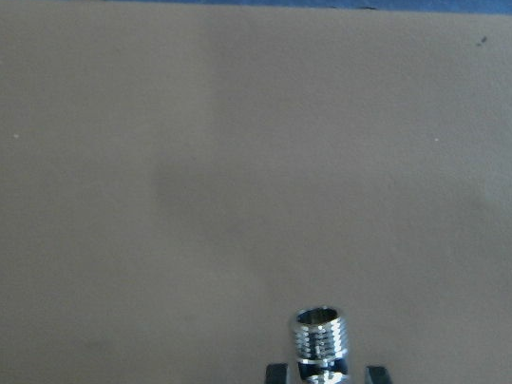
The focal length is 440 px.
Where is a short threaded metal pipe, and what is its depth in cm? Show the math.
Pixel: (318, 327)
Endpoints: (295, 349), (346, 342)
Size in pixels = sqrt((346 - 295)^2 + (349 - 342)^2) = 51 px
Actual size: about 2.0 cm
Depth = focal length * actual size / size in pixels = 440 * 2.0 / 51 = 17.3 cm
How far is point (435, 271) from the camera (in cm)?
20.0
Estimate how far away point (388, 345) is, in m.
0.20
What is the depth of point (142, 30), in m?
0.21
